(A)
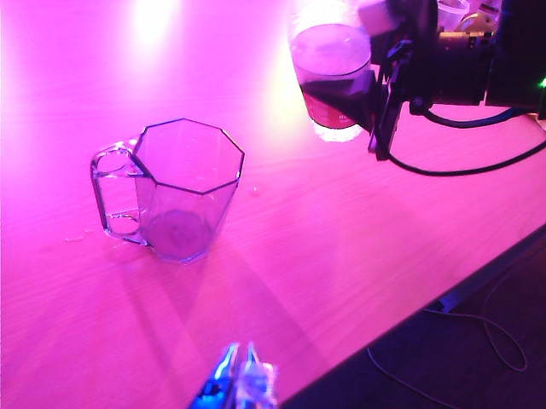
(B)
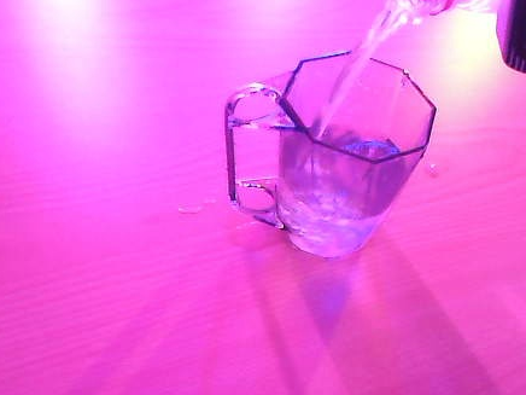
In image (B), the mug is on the right.
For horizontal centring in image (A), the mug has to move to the right.
